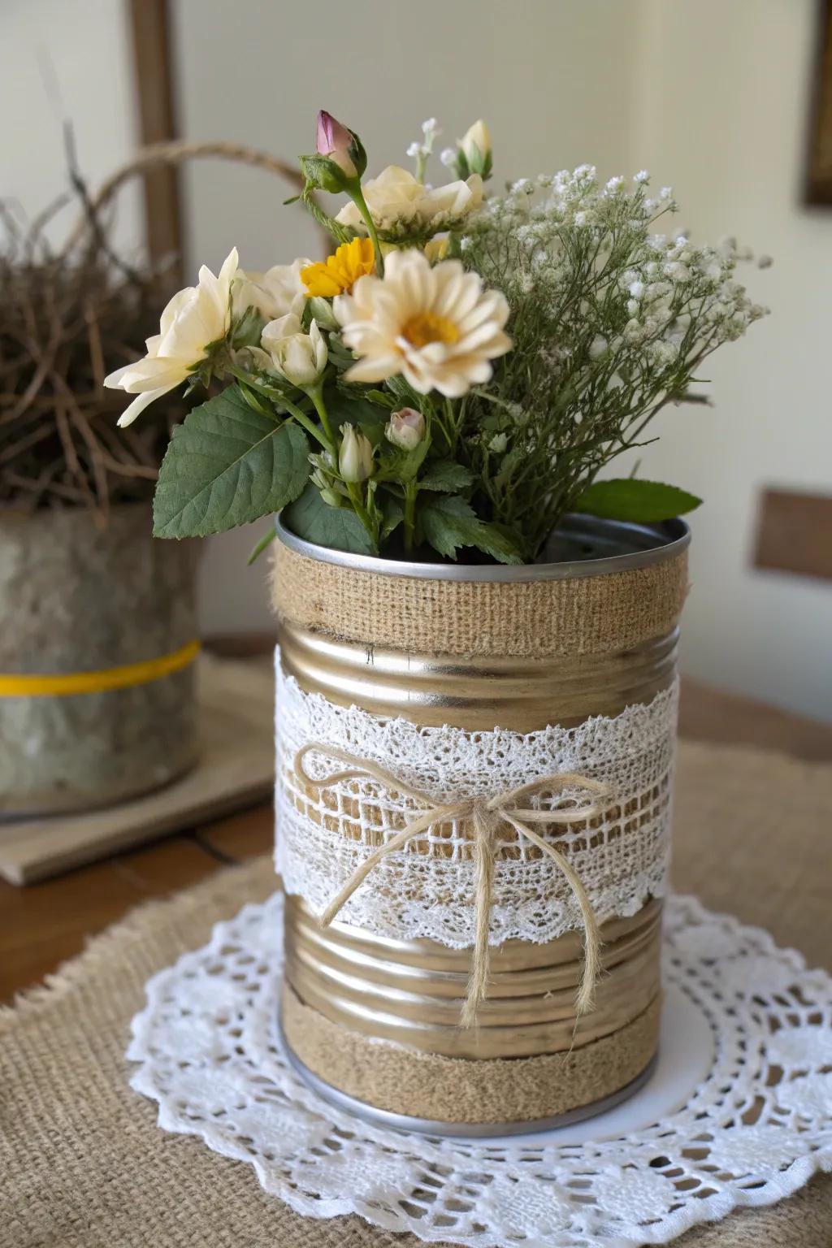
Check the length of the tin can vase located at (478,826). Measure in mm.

121mm

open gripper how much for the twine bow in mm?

72mm

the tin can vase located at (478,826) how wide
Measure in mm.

84mm

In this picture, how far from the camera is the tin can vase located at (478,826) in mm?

355mm

